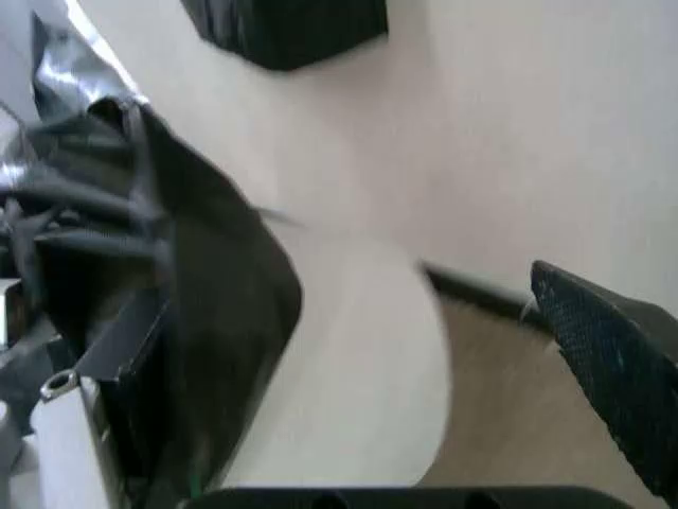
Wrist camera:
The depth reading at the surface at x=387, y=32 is 0.28 m.
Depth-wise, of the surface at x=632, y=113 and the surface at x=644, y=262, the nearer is the surface at x=632, y=113.
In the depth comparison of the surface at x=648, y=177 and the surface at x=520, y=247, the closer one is the surface at x=648, y=177.
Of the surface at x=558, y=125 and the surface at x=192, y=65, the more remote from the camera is the surface at x=192, y=65.
